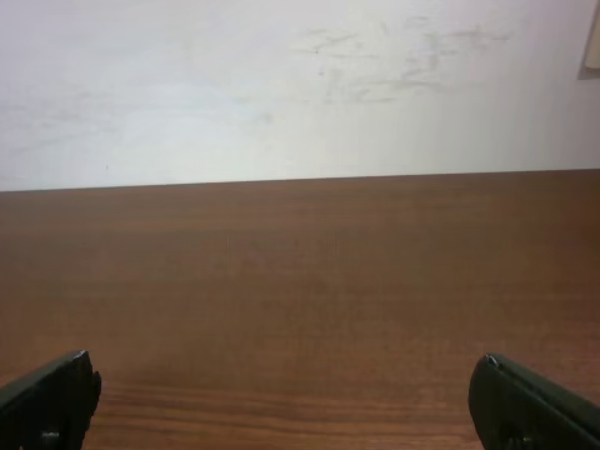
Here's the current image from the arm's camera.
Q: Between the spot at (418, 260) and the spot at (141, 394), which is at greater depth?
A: the spot at (418, 260)
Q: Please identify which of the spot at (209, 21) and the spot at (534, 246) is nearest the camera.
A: the spot at (534, 246)
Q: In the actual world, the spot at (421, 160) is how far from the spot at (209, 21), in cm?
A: 35.5 centimetres
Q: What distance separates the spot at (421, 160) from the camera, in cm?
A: 60.7 centimetres
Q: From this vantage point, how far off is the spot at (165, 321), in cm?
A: 36.6 centimetres
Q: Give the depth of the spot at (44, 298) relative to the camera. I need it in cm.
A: 40.6 centimetres
